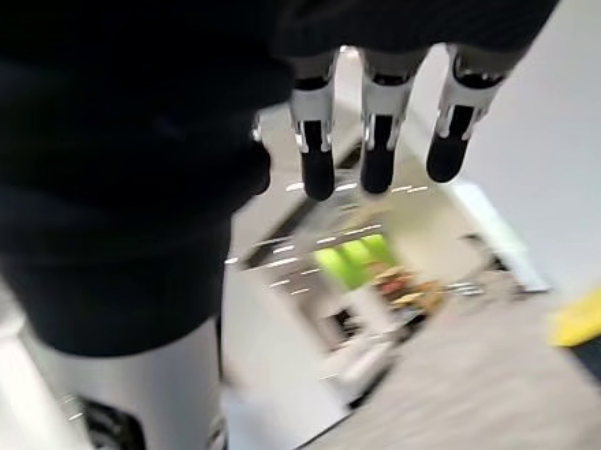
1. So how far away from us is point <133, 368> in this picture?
12.9cm
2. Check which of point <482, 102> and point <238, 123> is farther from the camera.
Point <482, 102>
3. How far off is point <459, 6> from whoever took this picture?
7.9cm
